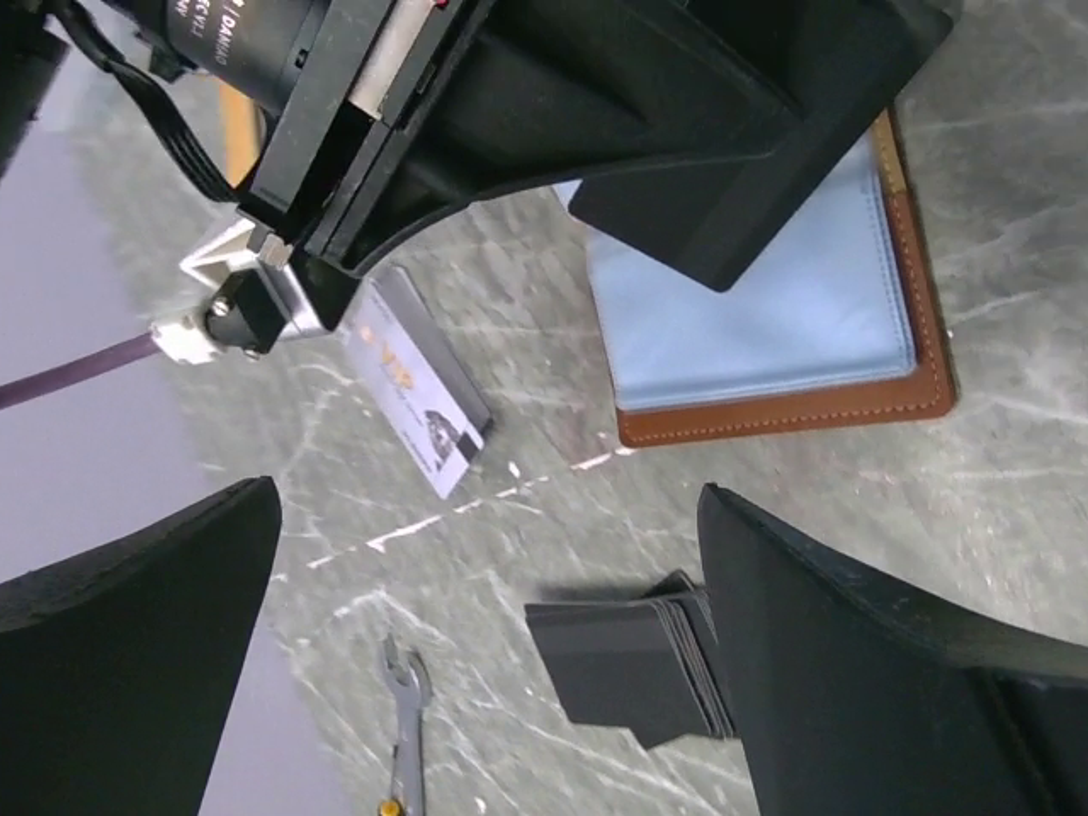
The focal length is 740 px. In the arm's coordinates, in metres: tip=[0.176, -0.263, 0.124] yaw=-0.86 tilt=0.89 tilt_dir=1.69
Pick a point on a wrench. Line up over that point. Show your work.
Wrench: pixel (400, 667)
Where the gripper would land: (756, 366)
Offset right in the image ≈ -0.220 m
Offset up in the image ≈ -0.280 m
Image right, in the arm's axes = (cos(yaw), sin(yaw)) = (cos(-0.86), sin(-0.86)) = (0.652, -0.758)
Image up, in the arm's axes = (-sin(yaw), cos(yaw)) = (0.758, 0.652)
Move = offset right × image right + offset up × image up = -0.220 × (0.652, -0.758) + (-0.280) × (0.758, 0.652) = (-0.356, -0.016) m
Goal = tip + move = (0.176, -0.263) + (-0.356, -0.016) = (-0.180, -0.279) m
Distance to move = √((-0.356)² + (-0.016)²) = 0.356 m
Already lined up (within 0.02 m)? 0.356 ≥ 0.02, so no
